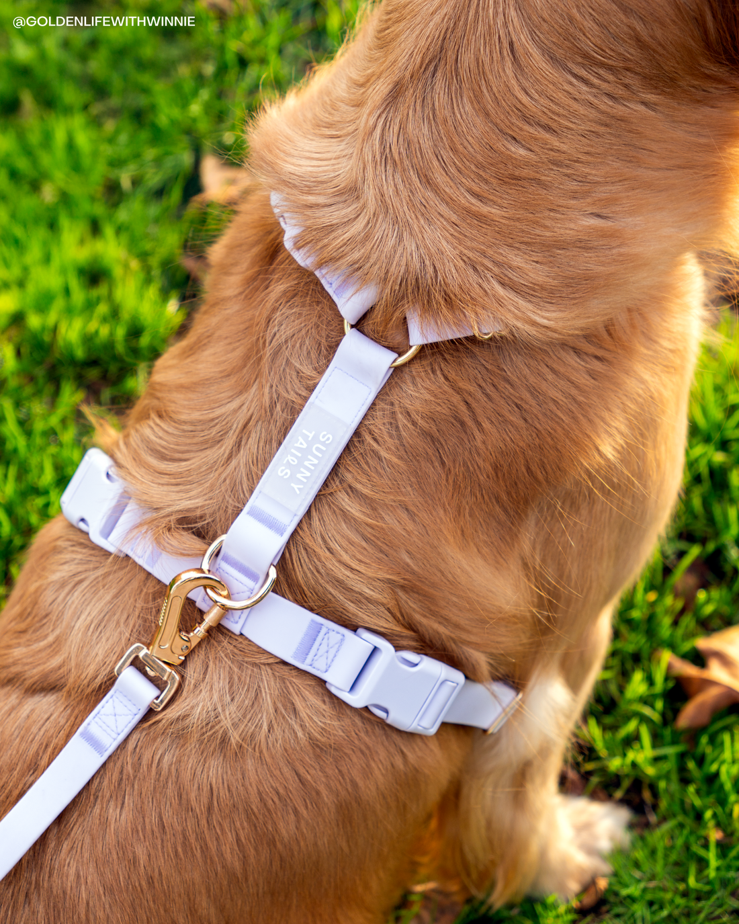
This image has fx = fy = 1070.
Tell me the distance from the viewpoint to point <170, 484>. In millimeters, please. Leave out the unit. 550
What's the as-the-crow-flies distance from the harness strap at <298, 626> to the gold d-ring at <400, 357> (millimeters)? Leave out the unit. 141
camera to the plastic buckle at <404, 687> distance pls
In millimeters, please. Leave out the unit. 534
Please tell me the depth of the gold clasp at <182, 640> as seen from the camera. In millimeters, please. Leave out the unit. 521
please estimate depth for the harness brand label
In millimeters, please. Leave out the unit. 517
